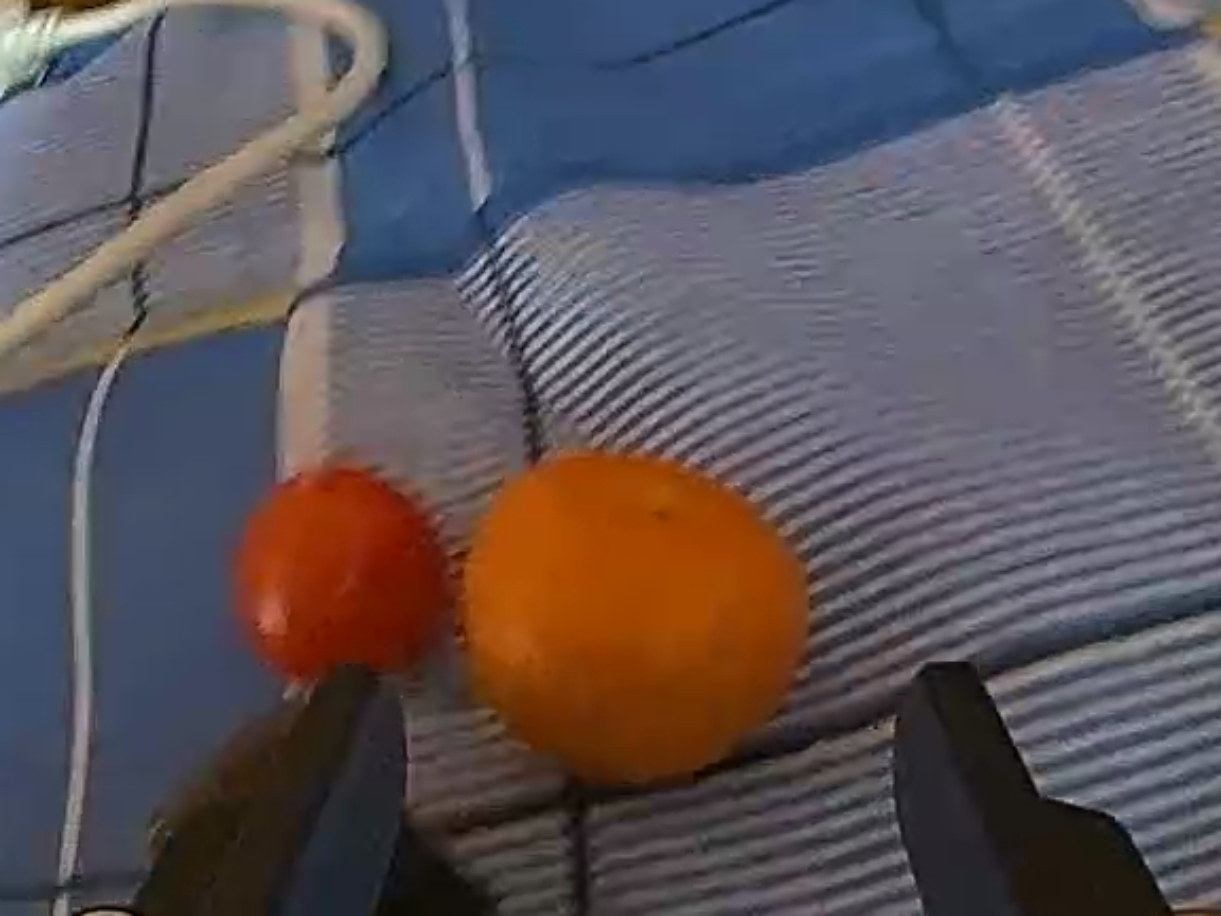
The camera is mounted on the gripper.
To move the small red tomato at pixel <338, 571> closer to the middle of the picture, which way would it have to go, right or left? Right
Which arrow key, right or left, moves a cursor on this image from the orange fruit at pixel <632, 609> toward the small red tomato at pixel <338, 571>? Left
